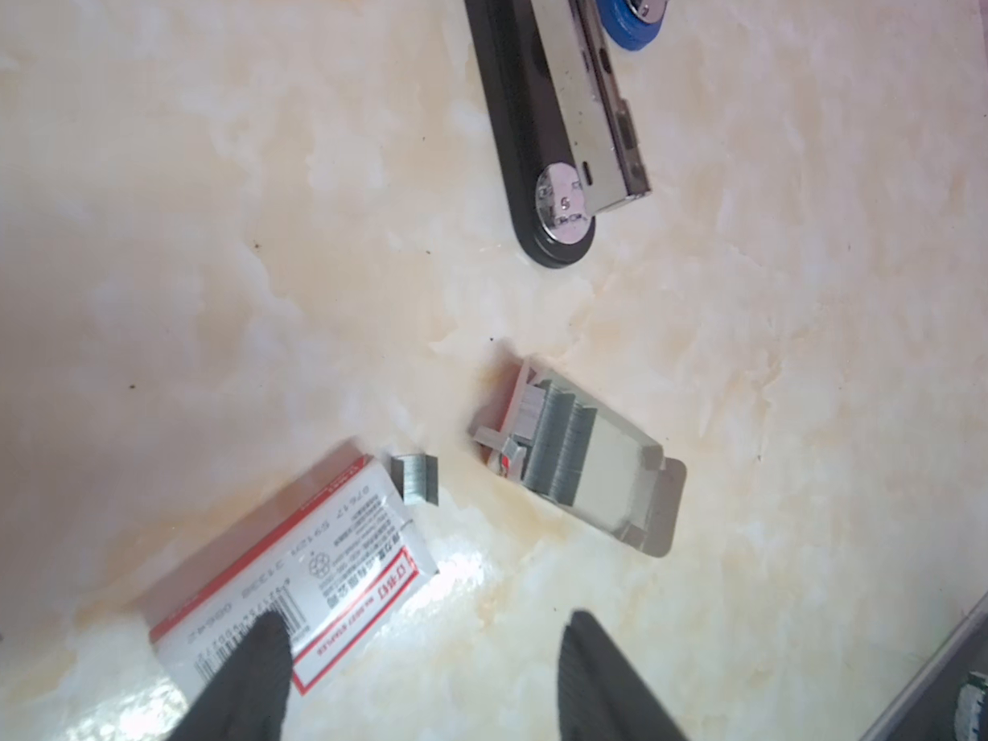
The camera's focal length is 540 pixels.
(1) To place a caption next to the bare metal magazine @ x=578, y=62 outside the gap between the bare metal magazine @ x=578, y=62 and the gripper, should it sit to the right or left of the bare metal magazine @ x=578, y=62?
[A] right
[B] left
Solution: [A] right
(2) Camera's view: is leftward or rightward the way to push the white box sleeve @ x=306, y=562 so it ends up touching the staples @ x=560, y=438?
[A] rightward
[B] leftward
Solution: [A] rightward
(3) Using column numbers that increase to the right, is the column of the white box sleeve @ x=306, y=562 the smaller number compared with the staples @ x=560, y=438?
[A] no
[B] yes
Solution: [B] yes
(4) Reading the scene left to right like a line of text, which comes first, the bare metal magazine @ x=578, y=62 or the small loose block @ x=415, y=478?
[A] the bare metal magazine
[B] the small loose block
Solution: [B] the small loose block
